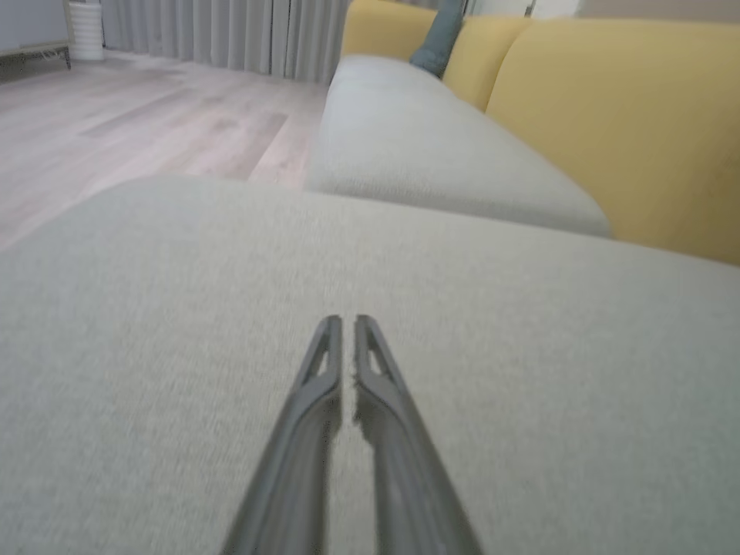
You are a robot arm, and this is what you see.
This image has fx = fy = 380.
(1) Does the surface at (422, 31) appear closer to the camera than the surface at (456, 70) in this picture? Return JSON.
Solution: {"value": false}
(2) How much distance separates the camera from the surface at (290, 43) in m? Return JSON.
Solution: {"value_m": 3.32}
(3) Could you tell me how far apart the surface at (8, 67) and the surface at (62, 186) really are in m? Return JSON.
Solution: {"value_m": 1.96}
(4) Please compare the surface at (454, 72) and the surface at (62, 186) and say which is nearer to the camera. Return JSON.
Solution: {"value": "surface at (62, 186)"}
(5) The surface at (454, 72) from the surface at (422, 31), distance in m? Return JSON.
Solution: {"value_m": 0.64}
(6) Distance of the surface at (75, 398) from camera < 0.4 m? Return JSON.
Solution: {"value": true}
